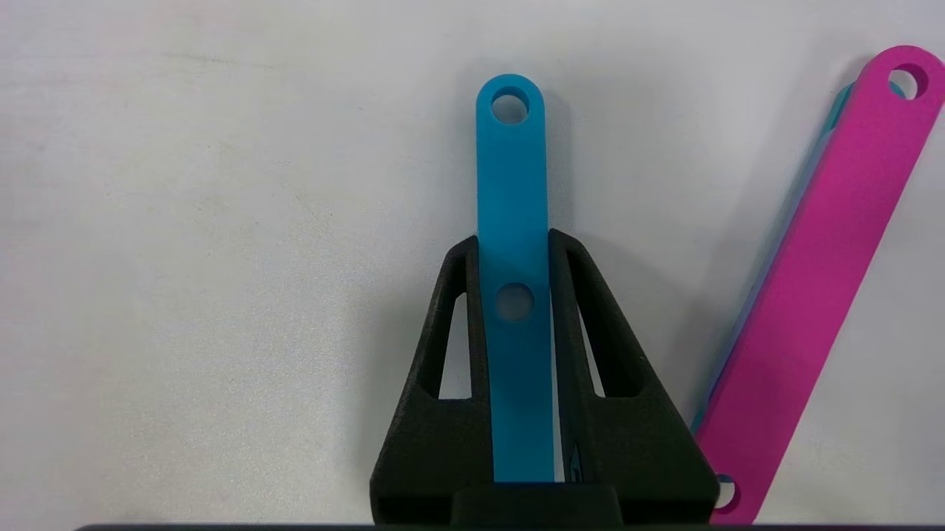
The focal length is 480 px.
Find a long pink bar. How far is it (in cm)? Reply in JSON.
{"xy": [871, 153], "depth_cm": 11.8}
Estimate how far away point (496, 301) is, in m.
0.121
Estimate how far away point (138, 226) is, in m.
0.135
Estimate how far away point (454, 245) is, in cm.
12.9
